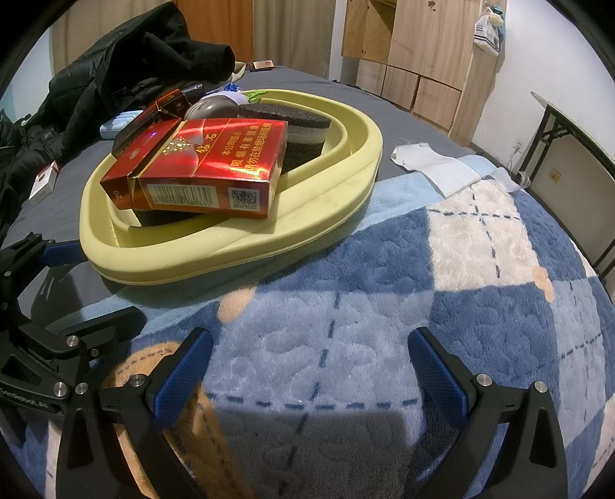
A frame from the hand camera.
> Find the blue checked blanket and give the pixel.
<461, 268>
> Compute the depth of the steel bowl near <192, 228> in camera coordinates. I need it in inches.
No steel bowl in this image
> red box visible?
Yes
